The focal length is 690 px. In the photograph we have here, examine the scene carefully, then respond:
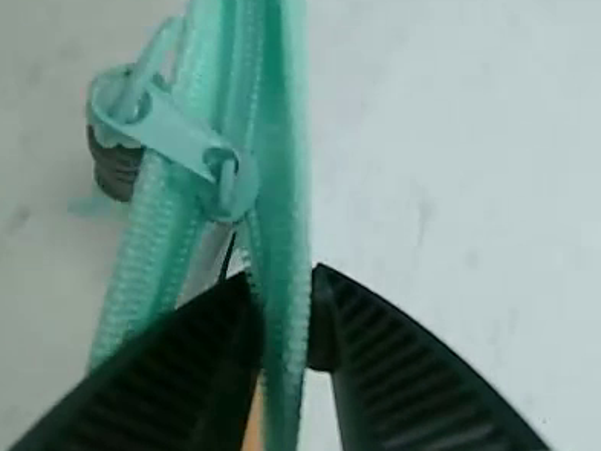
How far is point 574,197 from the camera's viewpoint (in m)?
0.34

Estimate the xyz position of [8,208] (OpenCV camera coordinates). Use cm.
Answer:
(-12.4, -0.7, 29.7)

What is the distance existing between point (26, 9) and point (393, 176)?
0.18 m

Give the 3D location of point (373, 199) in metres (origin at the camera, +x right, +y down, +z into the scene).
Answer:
(0.034, -0.012, 0.323)

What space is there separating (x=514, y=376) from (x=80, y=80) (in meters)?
0.24

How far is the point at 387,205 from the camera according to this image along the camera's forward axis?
1.062 ft

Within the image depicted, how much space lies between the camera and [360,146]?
0.32m

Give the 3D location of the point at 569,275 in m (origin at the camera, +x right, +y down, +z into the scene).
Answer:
(0.130, 0.024, 0.339)

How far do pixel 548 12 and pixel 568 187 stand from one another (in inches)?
3.41

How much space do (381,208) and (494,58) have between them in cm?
9.3

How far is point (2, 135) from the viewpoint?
0.30 metres

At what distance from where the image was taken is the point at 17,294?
298 mm

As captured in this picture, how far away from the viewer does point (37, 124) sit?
29.8 cm

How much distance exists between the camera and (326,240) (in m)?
0.32

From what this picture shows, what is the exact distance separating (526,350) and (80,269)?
20.8 cm

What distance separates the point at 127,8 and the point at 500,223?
20.0 cm

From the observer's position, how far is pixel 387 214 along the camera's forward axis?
1.061 ft

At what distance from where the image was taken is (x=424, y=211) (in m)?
0.33
